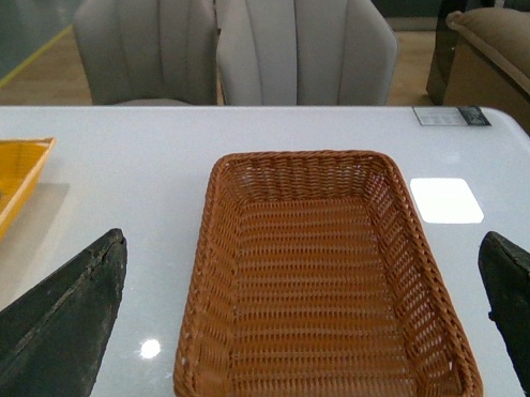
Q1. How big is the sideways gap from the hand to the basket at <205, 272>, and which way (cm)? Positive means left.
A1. +7.1

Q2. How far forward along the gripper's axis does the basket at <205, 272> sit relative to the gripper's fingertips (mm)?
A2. 227

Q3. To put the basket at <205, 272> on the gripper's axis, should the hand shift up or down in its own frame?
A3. down

